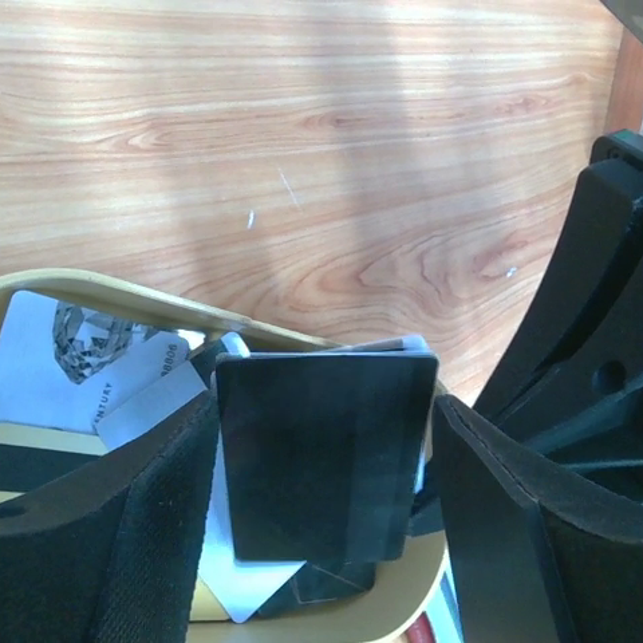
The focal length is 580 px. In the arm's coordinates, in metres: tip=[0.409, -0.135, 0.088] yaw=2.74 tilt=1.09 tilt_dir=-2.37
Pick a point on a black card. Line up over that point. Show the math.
Black card: at (324, 411)
Spot straight below the gripper: (330, 399)
Offset right in the picture ≈ -0.003 m
Offset up in the picture ≈ -0.002 m
Picture right, in the arm's axes = (cos(yaw), sin(yaw)) = (cos(2.74), sin(2.74)) = (-0.920, 0.391)
Picture up, in the arm's axes = (-sin(yaw), cos(yaw)) = (-0.391, -0.920)
Move = offset right × picture right + offset up × picture up = -0.003 × (-0.920, 0.391) + (-0.002) × (-0.391, -0.920) = (0.004, 0.001) m
Goal = tip + move = (0.409, -0.135) + (0.004, 0.001) = (0.413, -0.134) m
Distance to move = √(0.004² + 0.001²) = 0.004 m
Lined up before the move (within 0.02 m)? 0.004 < 0.02, so yes
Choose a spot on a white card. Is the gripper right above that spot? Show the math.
White card: at (75, 358)
Spot straight below the gripper: (330, 399)
Offset right in the picture ≈ -0.049 m
Offset up in the picture ≈ 0.010 m
Picture right, in the arm's axes = (cos(yaw), sin(yaw)) = (cos(2.74), sin(2.74)) = (-0.920, 0.391)
Picture up, in the arm's axes = (-sin(yaw), cos(yaw)) = (-0.391, -0.920)
Move = offset right × picture right + offset up × picture up = -0.049 × (-0.920, 0.391) + 0.010 × (-0.391, -0.920) = (0.041, -0.028) m
Goal = tip + move = (0.409, -0.135) + (0.041, -0.028) = (0.450, -0.163) m
Distance to move = √(0.041² + (-0.028)²) = 0.050 m
Lined up (within 0.02 m)? 0.050 ≥ 0.02, so no
